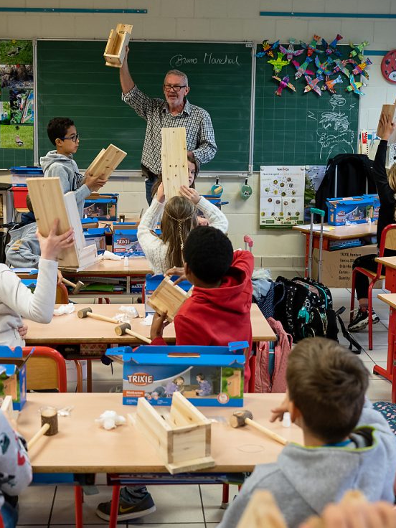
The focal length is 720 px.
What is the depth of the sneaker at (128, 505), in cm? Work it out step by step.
Edge pixels: (96, 513), (153, 499)
Real size parallel to the image plane: about 24.7 cm
Apparent size = sqrt((153 - 96)^2 + (513 - 499)^2) = 59 px
Depth = focal length * real size / apparent size = 720 * 24.7 / 59 = 301.4 cm
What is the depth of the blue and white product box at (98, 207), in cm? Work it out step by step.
Edge pixels: (81, 209), (117, 209)
Real size parallel to the image plane: about 27.8 cm
Apparent size = 117 - 81 = 36 px
Depth = focal length * real size / apparent size = 720 * 27.8 / 36 = 556.0 cm
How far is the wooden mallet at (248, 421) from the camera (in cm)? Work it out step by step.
Edge pixels: (228, 420), (288, 441)
Real size parallel to the image plane: about 20.3 cm
Apparent size = sqrt((288 - 228)^2 + (441 - 420)^2) = 64 px
Depth = focal length * real size / apparent size = 720 * 20.3 / 64 = 228.4 cm
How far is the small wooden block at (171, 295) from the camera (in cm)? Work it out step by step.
Edge pixels: (177, 284), (156, 312)
Real size parallel to the image plane: about 14.5 cm
Apparent size = sqrt((177 - 156)^2 + (312 - 284)^2) = 35 px
Depth = focal length * real size / apparent size = 720 * 14.5 / 35 = 298.3 cm
